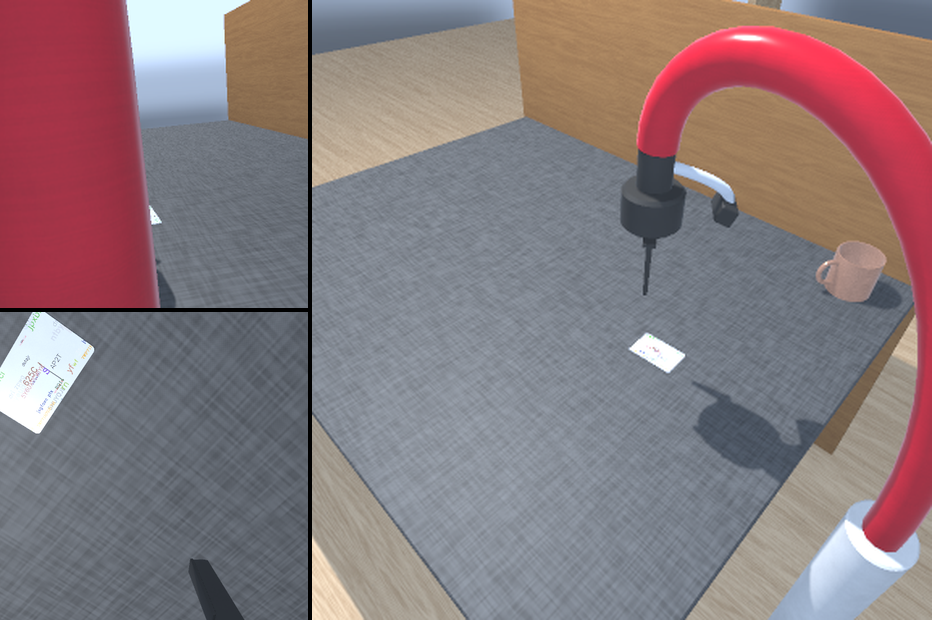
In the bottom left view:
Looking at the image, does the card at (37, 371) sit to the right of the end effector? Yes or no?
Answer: no
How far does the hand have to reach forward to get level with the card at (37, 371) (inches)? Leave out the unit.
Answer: 7.8
